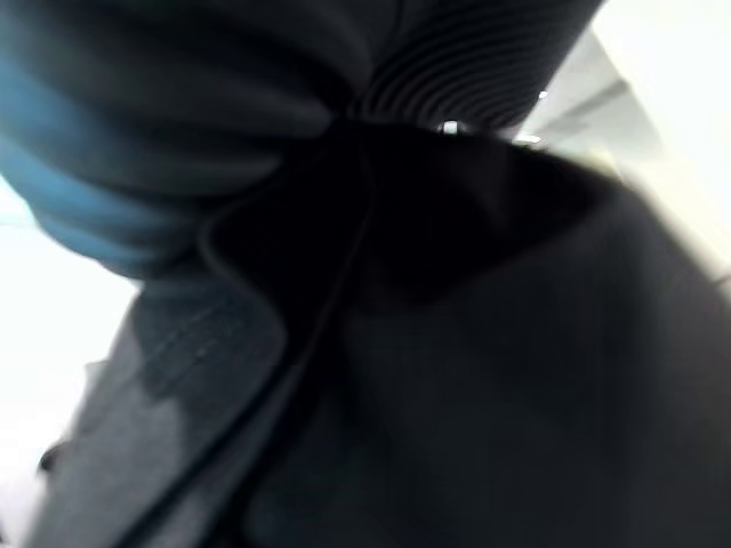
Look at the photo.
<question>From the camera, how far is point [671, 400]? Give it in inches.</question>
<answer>2.9in.</answer>
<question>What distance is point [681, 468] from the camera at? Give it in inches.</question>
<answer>2.7in.</answer>
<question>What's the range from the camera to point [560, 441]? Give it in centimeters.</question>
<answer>6.7cm.</answer>
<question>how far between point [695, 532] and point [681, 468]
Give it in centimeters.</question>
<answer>1.1cm.</answer>
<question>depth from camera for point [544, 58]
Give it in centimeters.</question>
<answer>8.6cm.</answer>
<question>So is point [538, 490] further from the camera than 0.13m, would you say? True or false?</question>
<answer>False.</answer>
